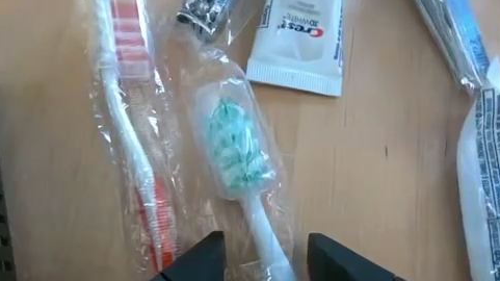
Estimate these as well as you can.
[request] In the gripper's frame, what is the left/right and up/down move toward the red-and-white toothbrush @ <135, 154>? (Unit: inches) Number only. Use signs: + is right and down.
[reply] -1.7, -1.1
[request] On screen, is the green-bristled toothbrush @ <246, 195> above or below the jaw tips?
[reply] above
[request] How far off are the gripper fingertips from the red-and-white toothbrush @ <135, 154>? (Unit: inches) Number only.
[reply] 2.1
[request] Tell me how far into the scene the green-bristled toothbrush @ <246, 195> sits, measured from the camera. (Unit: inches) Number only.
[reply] 4.2
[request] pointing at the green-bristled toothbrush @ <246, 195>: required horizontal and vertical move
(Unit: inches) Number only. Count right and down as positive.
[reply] -0.2, -0.7
